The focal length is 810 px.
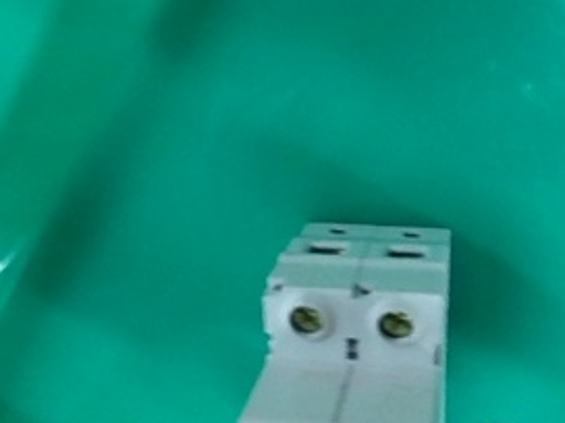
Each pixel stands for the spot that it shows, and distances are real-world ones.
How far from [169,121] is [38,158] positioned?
1.29 inches

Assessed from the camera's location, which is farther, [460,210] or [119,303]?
[119,303]

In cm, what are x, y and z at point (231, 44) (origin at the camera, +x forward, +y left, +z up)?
(18.9, 1.2, 3.9)

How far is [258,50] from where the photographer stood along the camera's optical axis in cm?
18.8

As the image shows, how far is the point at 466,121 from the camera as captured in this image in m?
0.182

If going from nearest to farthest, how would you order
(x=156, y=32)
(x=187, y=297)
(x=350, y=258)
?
(x=350, y=258) < (x=156, y=32) < (x=187, y=297)

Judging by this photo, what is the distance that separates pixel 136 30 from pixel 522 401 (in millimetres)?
132

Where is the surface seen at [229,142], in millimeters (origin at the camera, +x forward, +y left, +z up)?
(197, 12, 17)

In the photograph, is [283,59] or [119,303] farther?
[119,303]

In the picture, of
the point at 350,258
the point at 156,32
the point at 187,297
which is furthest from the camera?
the point at 187,297

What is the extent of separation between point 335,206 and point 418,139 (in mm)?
26

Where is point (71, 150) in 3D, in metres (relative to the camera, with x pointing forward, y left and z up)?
(0.206, 0.052, 0.016)

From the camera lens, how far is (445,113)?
0.598 feet

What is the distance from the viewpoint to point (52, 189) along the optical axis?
0.211m

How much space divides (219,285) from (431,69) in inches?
3.06

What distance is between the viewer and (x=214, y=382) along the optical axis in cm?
22.1

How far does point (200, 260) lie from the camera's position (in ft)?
0.688

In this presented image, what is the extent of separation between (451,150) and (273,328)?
6.0 centimetres

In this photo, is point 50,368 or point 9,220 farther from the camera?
point 50,368

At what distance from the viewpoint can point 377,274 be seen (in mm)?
161

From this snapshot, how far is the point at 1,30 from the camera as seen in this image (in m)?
0.173

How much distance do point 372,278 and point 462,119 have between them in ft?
0.155

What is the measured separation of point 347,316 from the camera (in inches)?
6.16
